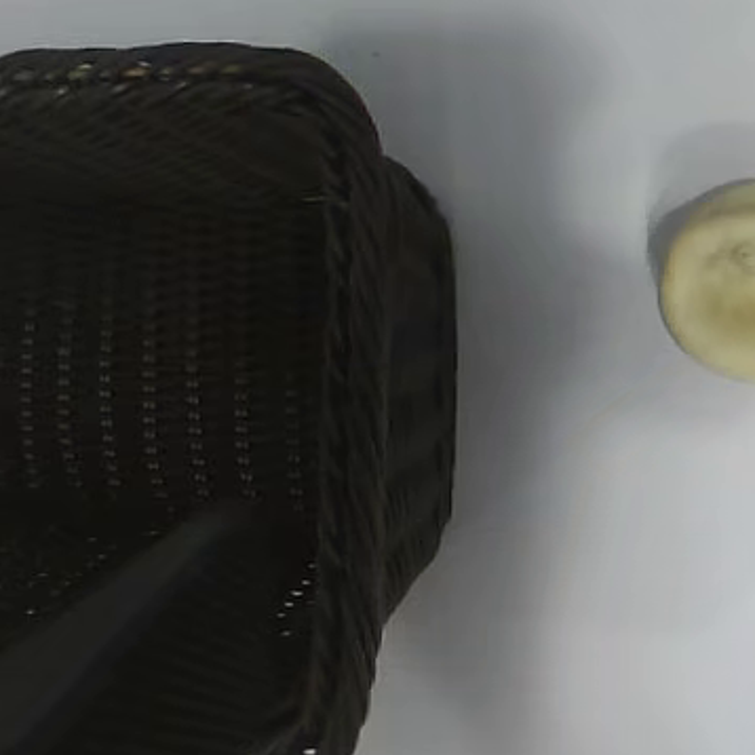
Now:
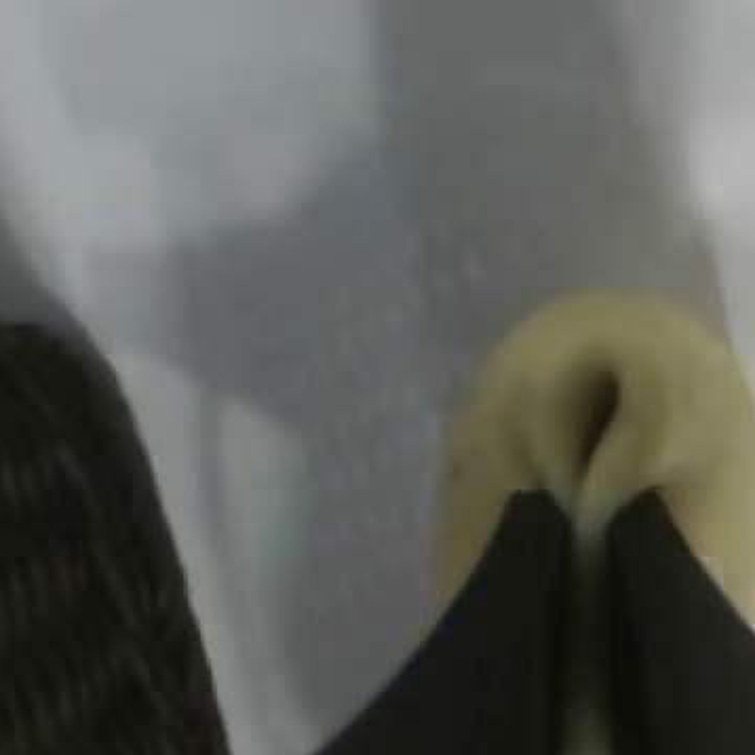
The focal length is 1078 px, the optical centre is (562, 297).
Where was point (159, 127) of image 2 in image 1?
[525, 81]
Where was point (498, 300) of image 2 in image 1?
[707, 195]
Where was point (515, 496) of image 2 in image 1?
on the gripper
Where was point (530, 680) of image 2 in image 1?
on the gripper
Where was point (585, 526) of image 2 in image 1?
on the gripper
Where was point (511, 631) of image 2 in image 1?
on the gripper
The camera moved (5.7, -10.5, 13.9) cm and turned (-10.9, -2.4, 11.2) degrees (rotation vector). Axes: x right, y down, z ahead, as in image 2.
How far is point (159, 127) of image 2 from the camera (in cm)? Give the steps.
In image 1: (525, 81)
Lens distortion: small
With the camera's turn undone = (525, 81) rotated by (10.9, 2.4, -11.2) degrees = (505, -134)
Disparity in x = 505 - 159 = 346 px
Pixels from centre = 505 - 562 = -57 px
Depth = (focal length · move right - pixels from centre · move ahead) / disparity = (1078 · 5.7 - (-57) · 13.9) / 346 = (6144.6 - (-792.3)) / 346 = 6936.9 / 346 = 20.0 cm
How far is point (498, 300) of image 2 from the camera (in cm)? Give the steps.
In image 1: (707, 195)
Lens distortion: small
With the camera's turn undone = (707, 195) rotated by (10.9, 2.4, -11.2) degrees = (715, -51)
Disparity in y = -51 - 300 = -351 px
Pixels from centre = -51 - 297 = -348 px
Depth = (focal length · move down - pixels from centre · move ahead) / disparity = (1078 · (-10.5) - (-348) · 13.9) / (-351) = (-11319 - (-4837.2)) / (-351) = -6481.8 / (-351) = 18.5 cm
